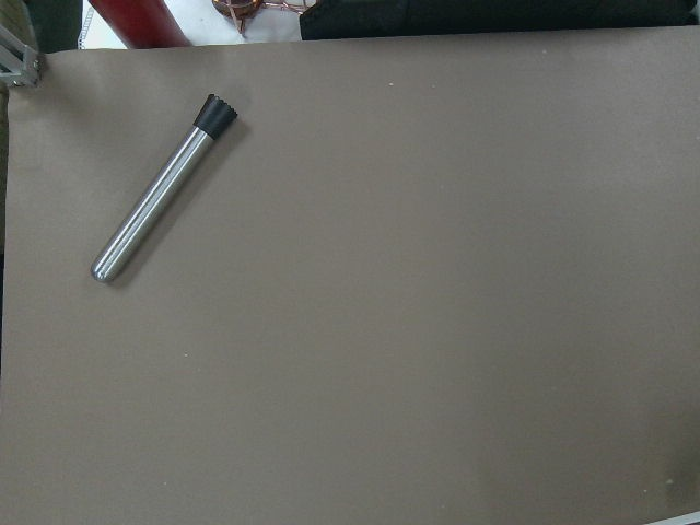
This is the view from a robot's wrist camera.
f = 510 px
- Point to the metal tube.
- 159,202
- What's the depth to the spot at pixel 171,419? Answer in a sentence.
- The z-distance from the camera to the spot at pixel 171,419 is 477mm.
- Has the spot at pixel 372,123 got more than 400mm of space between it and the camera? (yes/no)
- yes
